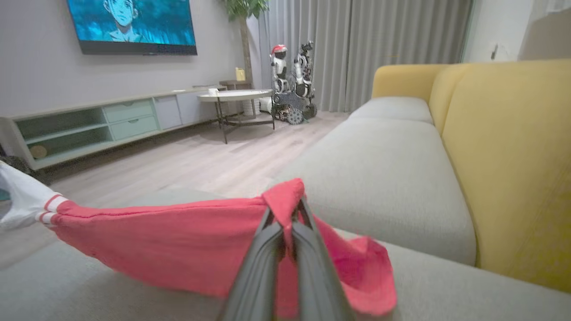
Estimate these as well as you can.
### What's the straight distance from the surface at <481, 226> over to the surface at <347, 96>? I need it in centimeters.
Approximately 326 cm.

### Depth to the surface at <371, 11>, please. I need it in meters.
Approximately 2.85 m.

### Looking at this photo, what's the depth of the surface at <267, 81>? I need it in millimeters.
Approximately 3940 mm.

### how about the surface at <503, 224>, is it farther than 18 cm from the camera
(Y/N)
Y.

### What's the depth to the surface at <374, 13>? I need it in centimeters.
Approximately 284 cm.

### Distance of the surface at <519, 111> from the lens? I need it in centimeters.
Approximately 44 cm.

